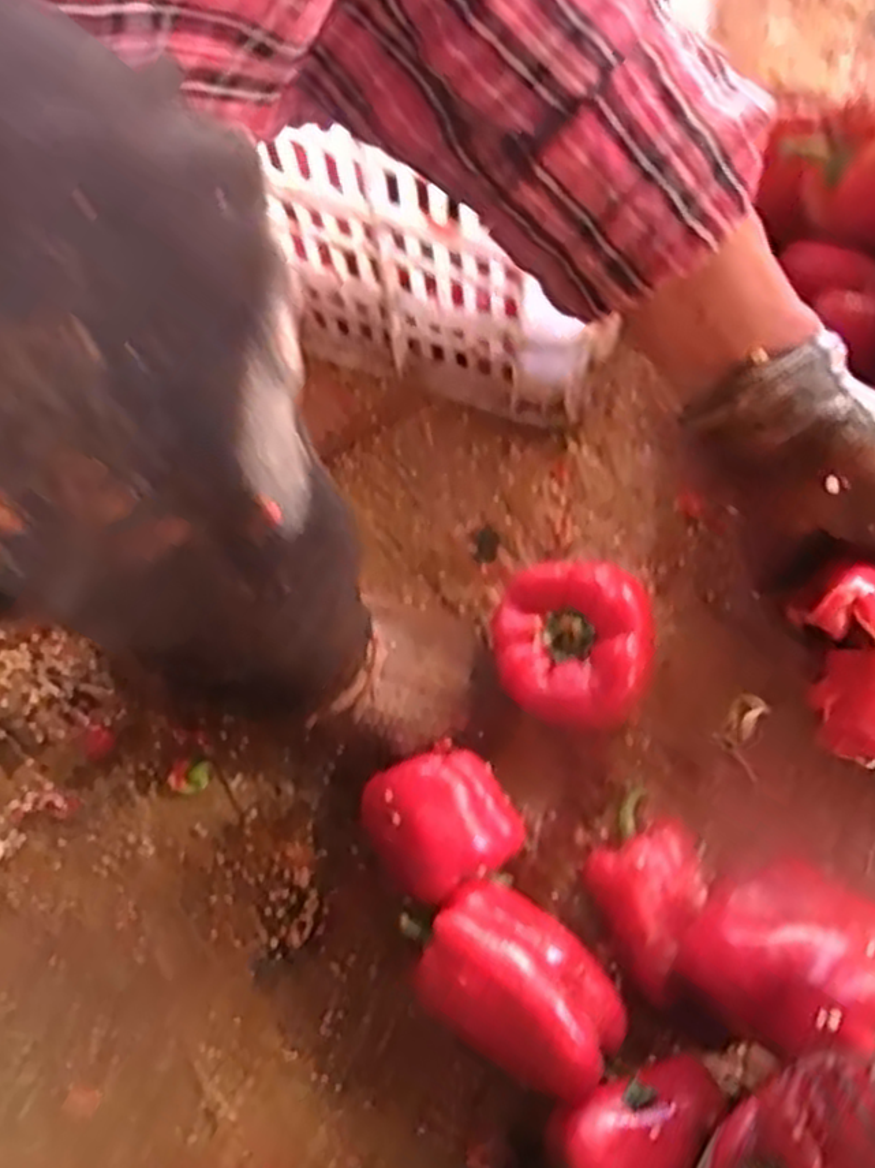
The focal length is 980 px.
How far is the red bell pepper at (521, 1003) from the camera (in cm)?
54.3
